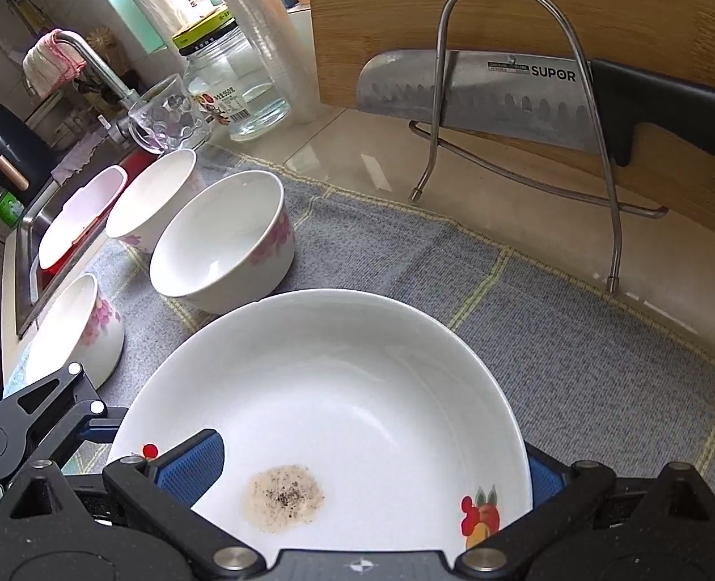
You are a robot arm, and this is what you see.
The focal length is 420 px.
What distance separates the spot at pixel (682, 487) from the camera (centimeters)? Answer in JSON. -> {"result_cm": 6.4}
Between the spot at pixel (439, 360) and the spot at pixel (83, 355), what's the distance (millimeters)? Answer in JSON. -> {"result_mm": 265}
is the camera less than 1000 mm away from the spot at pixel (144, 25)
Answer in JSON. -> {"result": true}
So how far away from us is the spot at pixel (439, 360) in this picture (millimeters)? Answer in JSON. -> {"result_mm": 133}
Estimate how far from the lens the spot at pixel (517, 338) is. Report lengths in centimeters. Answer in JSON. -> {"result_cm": 20.0}
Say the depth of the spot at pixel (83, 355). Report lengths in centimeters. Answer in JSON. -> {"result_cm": 26.3}
